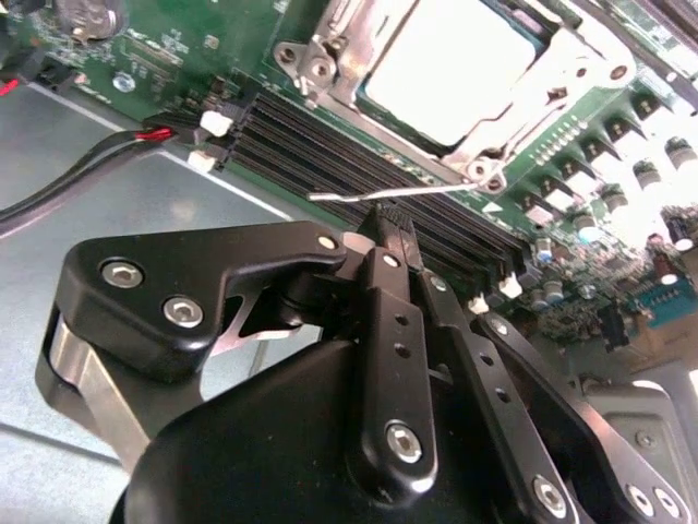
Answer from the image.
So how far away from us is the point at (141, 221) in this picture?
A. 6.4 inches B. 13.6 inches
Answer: A
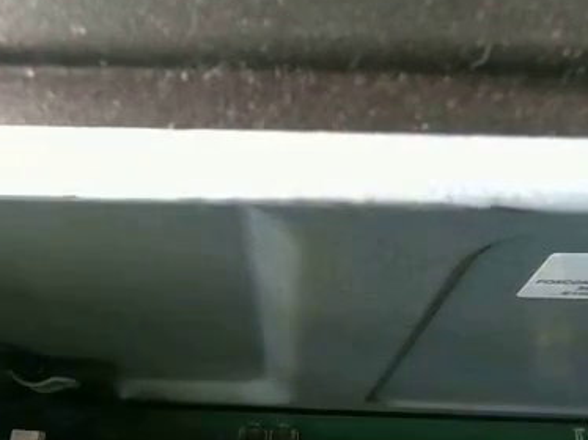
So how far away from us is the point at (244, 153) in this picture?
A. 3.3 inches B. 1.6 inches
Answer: B
